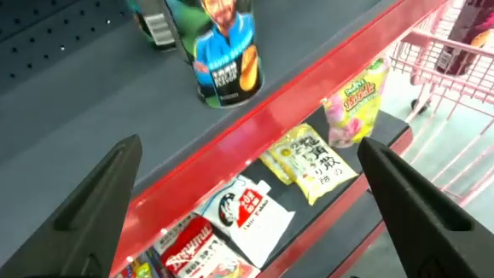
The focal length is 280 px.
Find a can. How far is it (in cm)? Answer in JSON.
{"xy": [212, 22], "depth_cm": 19.2}
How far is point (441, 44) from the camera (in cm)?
56.1
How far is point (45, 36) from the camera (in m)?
0.38
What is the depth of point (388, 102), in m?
1.30
